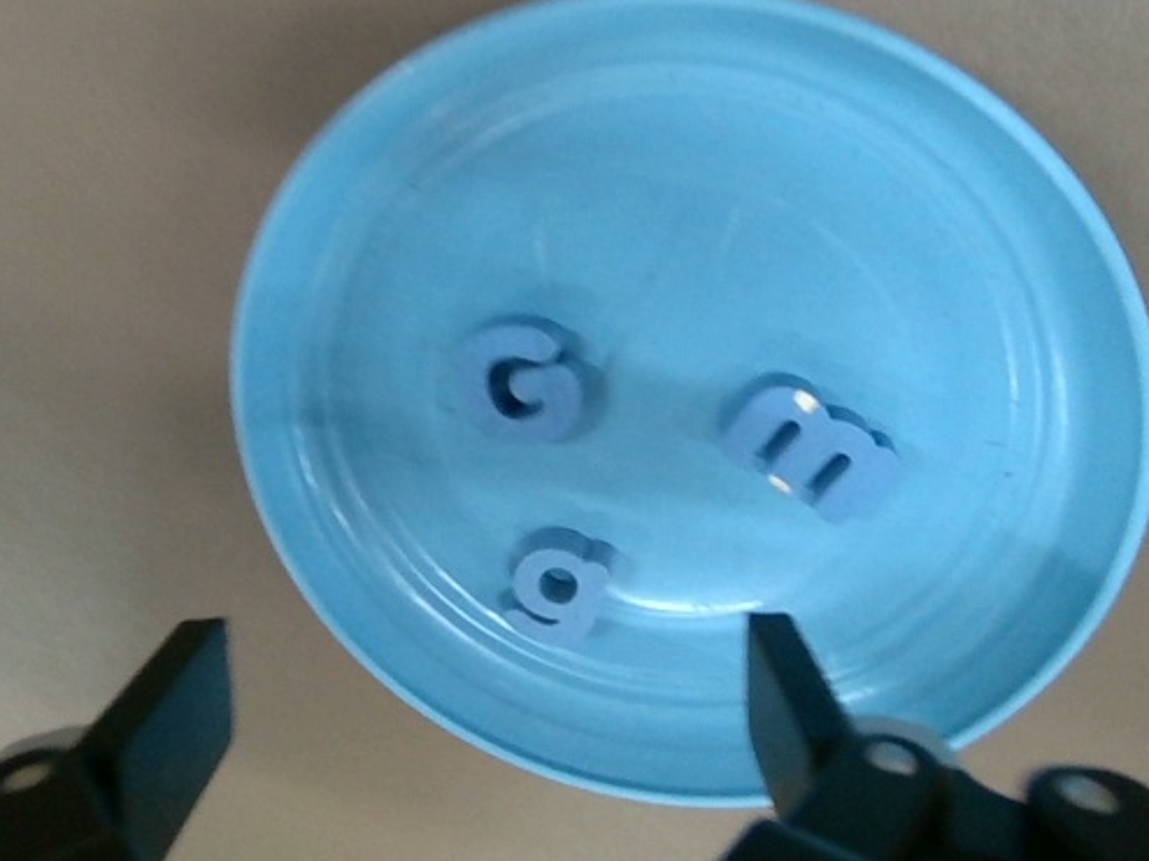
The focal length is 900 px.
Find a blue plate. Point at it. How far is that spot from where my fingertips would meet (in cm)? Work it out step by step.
Where the fingertips would meet: at (488, 636), depth: about 16.4 cm
Blue plate: at (724, 194), depth: about 19.1 cm
Ahead = object depth - fingertip depth = 19.1 - 16.4 = 2.7 cm
Right of the fingertips: about 4.8 cm
Down from the fingertips: about -8.4 cm
Distance = sqrt(ahead^2 + right^2 + down^2) = sqrt(2.7^2 + 4.8^2 + (-8.4)^2) = 10.0 cm
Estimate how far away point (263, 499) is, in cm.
21.9
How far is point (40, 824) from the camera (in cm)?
9.6
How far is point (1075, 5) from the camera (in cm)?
17.1
